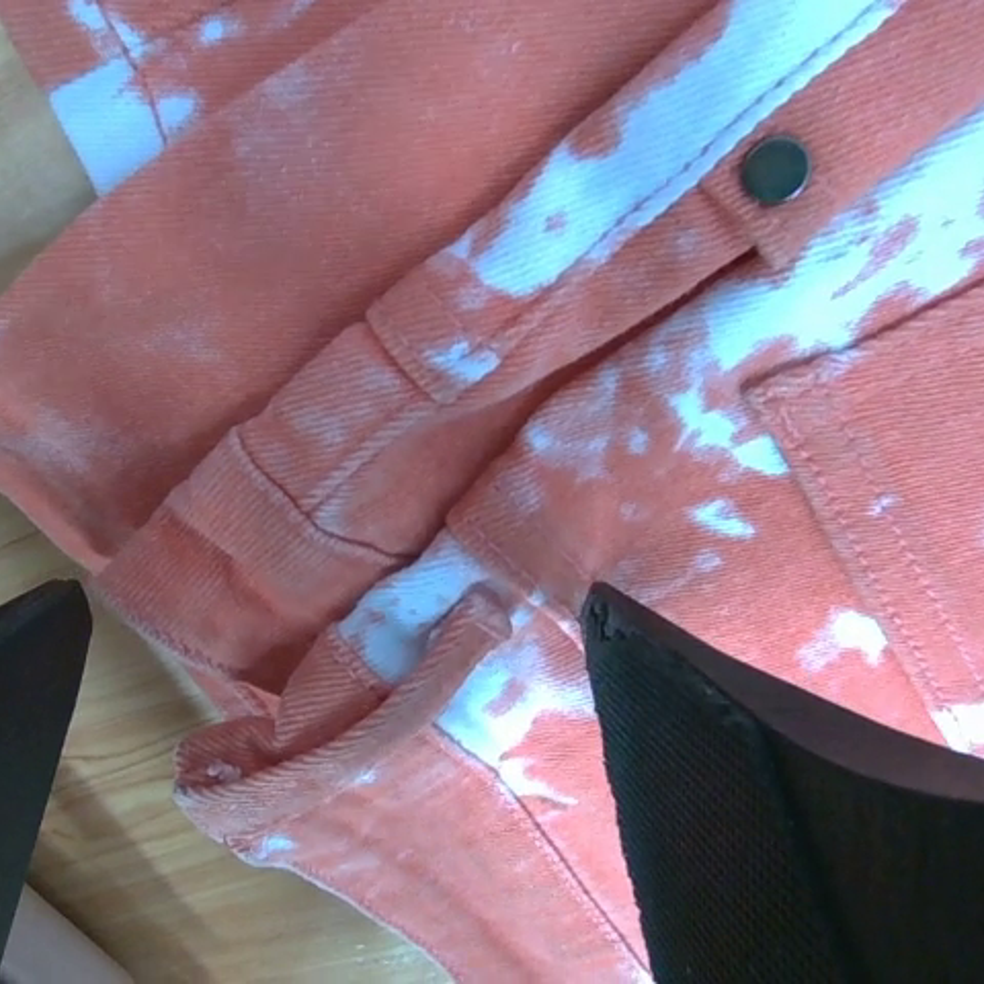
Input: camera fixed. does the orange denim garment near 730,411 move left or right to get centred horizontally?
Output: left
Input: Is the straight-line distance between the gripper's fingertips and the dark snap button at most 60 mm?
Output: no
Input: Quick check: if the gripper pushes 20 mm straight ahead, do the fingertips stop short of the orange denim garment near 730,411?
Output: no
